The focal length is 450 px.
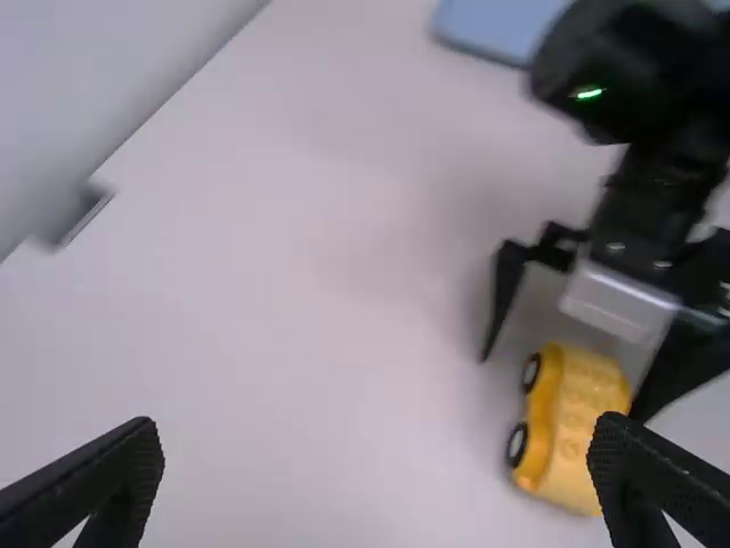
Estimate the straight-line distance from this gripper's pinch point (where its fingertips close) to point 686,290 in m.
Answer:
0.188

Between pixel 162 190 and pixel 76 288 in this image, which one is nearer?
pixel 76 288

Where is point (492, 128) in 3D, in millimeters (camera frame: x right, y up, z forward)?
(112, 143, 424)

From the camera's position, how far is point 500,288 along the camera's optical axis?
0.274 meters

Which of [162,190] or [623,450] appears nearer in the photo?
[623,450]

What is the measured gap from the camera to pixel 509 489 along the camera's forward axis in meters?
0.269

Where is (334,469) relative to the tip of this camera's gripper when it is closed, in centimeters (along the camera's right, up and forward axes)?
(-2.5, -8.1, 17.3)

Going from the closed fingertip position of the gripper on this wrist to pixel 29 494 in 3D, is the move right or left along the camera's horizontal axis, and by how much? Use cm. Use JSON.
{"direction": "left", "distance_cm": 4.9}

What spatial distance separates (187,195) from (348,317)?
0.558ft

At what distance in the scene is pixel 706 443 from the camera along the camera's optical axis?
0.291m

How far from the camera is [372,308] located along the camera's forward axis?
322mm

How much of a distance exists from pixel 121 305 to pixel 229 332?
0.080 metres

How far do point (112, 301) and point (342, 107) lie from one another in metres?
0.262

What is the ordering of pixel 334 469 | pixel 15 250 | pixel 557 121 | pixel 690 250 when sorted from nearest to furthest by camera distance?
pixel 690 250, pixel 334 469, pixel 15 250, pixel 557 121

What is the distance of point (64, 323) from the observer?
302mm

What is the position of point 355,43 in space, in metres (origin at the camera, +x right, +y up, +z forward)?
(-0.021, 0.251, 0.474)

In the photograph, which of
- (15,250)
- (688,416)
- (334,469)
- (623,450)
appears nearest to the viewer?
(623,450)

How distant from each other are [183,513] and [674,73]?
0.331 meters

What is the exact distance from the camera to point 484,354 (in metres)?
0.303

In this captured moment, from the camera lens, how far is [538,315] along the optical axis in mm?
329

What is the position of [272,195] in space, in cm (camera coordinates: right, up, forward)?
(-8.5, 6.8, 36.7)

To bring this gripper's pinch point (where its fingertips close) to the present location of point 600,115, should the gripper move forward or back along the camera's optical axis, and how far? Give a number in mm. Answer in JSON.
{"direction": "forward", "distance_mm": 113}

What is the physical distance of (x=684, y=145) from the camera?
0.662 ft

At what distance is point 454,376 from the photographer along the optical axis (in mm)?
302

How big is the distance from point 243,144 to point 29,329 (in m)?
0.215

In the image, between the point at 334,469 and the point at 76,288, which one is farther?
the point at 76,288

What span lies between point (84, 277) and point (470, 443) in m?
0.293
